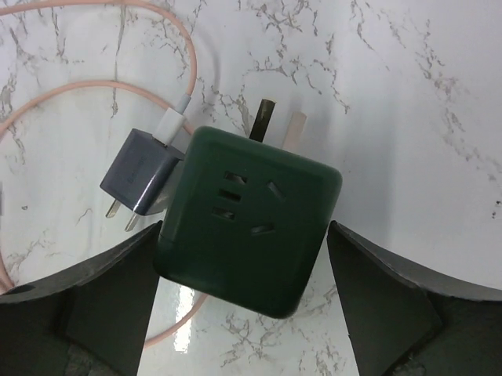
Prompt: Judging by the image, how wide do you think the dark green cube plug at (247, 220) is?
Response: 5.4 centimetres

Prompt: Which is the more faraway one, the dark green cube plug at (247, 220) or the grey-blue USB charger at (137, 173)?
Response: the grey-blue USB charger

